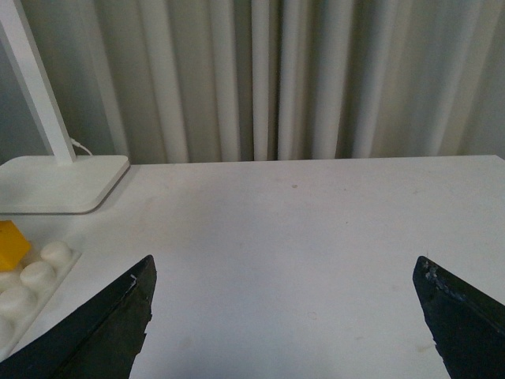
Prompt: In order to align with the yellow block at (x=14, y=245), should the arm translate left or right?
Response: The yellow block at (x=14, y=245)? left.

Prompt: If we only count the gripper's forward direction, how far is the yellow block at (x=14, y=245) from the fingertips?
Response: About 6.1 inches.

